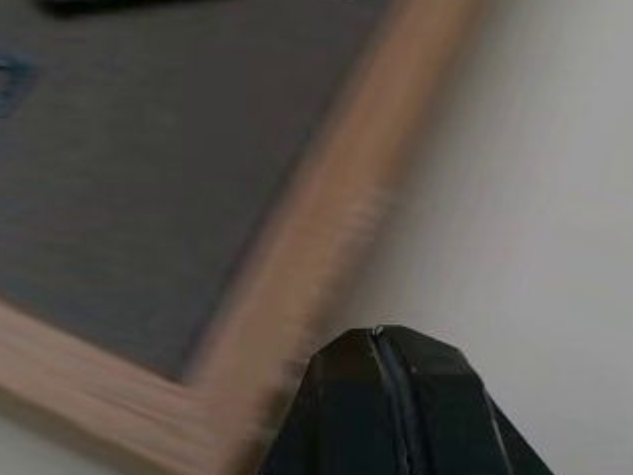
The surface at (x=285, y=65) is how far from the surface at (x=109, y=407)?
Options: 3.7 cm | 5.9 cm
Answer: 5.9 cm
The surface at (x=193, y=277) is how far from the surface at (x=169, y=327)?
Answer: 0.8 cm
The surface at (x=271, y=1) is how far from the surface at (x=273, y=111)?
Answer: 2.3 cm
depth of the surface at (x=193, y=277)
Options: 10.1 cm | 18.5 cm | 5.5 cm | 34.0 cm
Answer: 10.1 cm
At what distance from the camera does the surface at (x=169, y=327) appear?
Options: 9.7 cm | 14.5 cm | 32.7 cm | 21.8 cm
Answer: 9.7 cm
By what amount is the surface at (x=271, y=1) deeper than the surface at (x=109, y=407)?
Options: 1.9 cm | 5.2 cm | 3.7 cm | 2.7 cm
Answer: 3.7 cm
